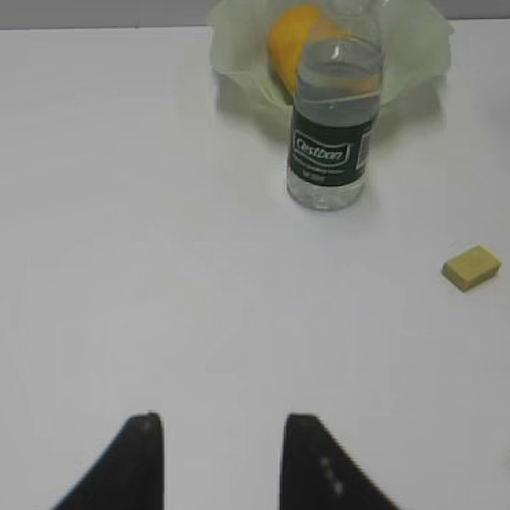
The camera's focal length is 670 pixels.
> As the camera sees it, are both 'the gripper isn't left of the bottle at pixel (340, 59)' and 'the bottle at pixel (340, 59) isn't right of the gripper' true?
No.
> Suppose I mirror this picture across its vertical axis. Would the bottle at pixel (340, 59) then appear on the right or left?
Left.
